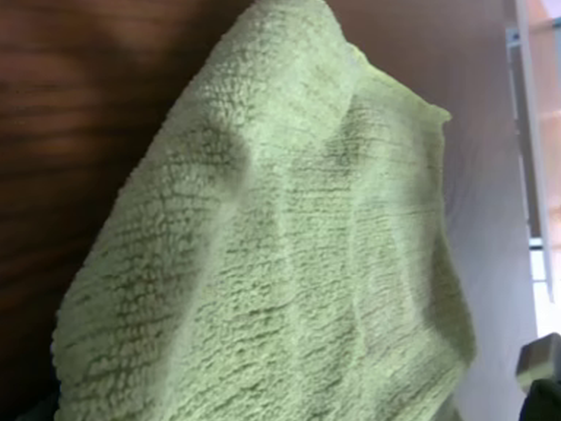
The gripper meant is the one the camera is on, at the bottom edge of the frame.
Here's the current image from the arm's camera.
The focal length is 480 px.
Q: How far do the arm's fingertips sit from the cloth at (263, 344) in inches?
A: 2.1
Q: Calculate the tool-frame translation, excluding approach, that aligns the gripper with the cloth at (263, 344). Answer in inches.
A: left by 0.4, down by 0.9
